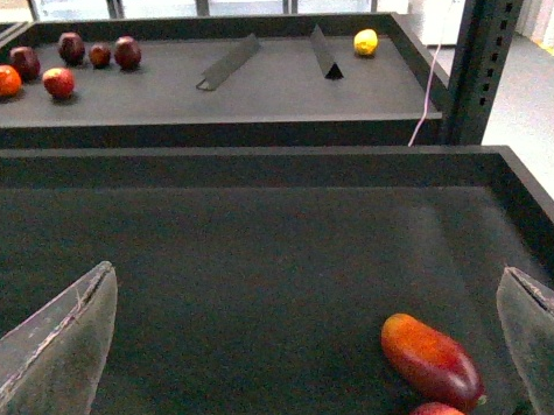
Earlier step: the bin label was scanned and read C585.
[request] Is 30 cm more than the distance from the fingertips to the oblong orange-red fruit located at (433, 360)? Format: JSON
[reply] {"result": false}
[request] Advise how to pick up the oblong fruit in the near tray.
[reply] Grip it gently across its narrow middle so it doesn't bruise or roll away.
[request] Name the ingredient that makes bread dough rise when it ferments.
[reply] Yeast.
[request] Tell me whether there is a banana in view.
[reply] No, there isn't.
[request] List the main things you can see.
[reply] Dark trays, several fruits, two flat dark strips, a thin pale cord and gripper fingers.
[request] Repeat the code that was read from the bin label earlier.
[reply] The bin label read C585.
